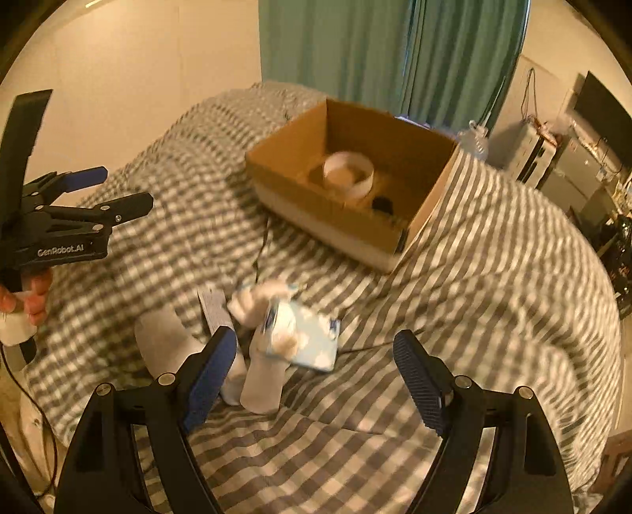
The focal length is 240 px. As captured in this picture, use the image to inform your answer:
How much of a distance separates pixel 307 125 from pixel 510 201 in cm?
35.2

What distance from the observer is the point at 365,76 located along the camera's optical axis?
4.322 ft

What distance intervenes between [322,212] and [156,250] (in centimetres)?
20.3

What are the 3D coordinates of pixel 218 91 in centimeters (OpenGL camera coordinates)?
(-34.7, 62.2, -65.9)

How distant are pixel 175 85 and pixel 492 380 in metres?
0.938

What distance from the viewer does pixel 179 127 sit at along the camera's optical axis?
0.406 meters

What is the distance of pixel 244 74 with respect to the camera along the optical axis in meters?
0.696

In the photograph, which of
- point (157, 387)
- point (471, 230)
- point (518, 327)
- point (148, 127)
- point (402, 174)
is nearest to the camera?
point (157, 387)

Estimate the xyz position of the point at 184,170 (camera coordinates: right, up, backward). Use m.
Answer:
(-0.195, 0.141, -0.305)

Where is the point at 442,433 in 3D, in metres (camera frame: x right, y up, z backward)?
(0.040, -0.053, -0.056)

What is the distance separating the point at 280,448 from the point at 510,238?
359 mm

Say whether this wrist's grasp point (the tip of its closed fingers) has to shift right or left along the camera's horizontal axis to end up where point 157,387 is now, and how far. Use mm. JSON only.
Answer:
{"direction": "left", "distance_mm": 56}

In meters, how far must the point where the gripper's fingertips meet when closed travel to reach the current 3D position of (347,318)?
0.132

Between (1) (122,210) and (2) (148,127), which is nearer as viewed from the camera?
(1) (122,210)

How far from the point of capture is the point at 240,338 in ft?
0.820

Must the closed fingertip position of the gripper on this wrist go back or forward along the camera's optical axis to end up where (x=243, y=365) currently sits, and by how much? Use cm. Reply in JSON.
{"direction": "forward", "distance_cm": 7.8}

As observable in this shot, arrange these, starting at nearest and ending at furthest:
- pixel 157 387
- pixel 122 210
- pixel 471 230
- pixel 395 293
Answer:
pixel 157 387 < pixel 122 210 < pixel 395 293 < pixel 471 230

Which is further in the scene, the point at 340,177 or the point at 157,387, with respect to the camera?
the point at 340,177

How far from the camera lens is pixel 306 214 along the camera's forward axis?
0.284 metres

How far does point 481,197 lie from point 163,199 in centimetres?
48.3

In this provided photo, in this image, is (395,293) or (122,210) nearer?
(122,210)

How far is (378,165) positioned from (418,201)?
97 millimetres

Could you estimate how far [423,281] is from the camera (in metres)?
0.260

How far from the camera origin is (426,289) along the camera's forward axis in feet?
0.831

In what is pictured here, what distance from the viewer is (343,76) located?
3.901 feet

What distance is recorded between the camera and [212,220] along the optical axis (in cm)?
30.3

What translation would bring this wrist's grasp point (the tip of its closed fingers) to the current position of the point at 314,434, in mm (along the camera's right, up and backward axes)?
(-2, -79, -9)
